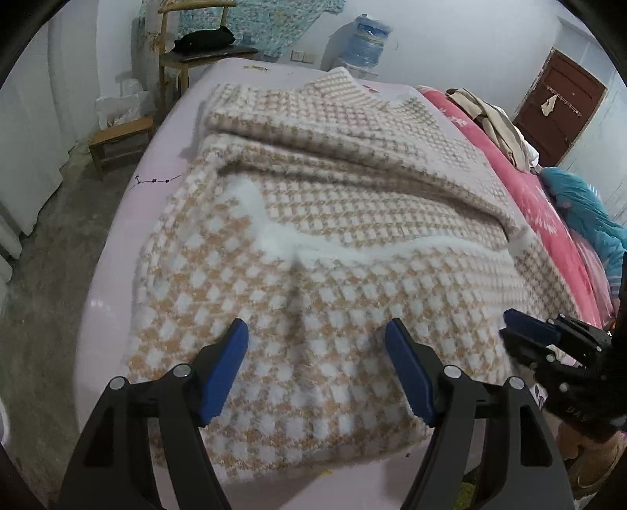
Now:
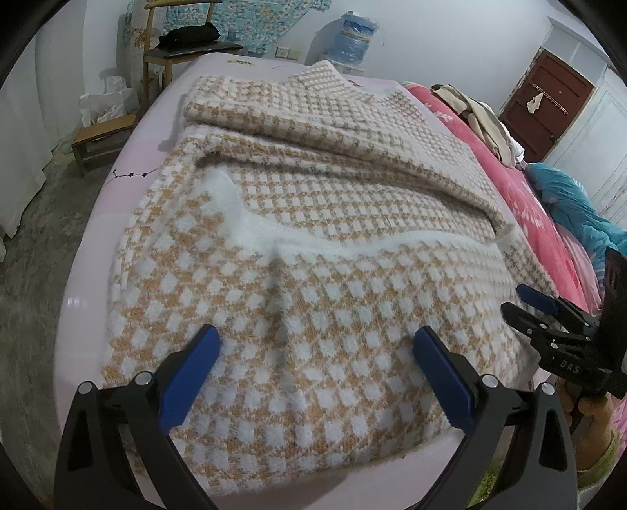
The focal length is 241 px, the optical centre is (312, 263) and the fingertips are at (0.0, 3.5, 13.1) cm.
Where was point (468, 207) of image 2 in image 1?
[481, 214]
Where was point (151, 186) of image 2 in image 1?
[175, 194]
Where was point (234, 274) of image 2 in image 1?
[258, 276]
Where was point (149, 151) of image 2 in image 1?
[171, 158]
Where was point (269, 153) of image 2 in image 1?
[288, 162]
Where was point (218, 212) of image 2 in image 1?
[245, 215]
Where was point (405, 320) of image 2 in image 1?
[414, 321]
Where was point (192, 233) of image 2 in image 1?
[221, 233]
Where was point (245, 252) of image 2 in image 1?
[268, 256]
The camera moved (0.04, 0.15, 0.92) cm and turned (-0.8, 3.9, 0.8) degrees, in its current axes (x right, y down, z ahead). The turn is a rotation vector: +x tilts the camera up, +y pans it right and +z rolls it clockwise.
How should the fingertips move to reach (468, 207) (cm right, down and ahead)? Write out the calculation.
Match in image 1: (481, 214)
Lens distortion: too large to triangulate
Depth by eye ≈ 26.5 cm
Right of the camera ≈ 20.6 cm
Down from the camera ≈ -7.5 cm
Offset = (right, down, depth) - fingertips = (20.6, -7.5, 26.5) - (0.0, 3.5, 13.1) = (20.6, -11.0, 13.4) cm
Between the fingers? no
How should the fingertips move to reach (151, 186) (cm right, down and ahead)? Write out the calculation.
Match in image 1: (175, 194)
Lens distortion: too large to triangulate
Depth by eye ≈ 12.3 cm
Right of the camera ≈ -10.3 cm
Down from the camera ≈ -4.9 cm
Offset = (right, down, depth) - fingertips = (-10.3, -4.9, 12.3) - (0.0, 3.5, 13.1) = (-10.3, -8.4, -0.8) cm
Between the fingers? no
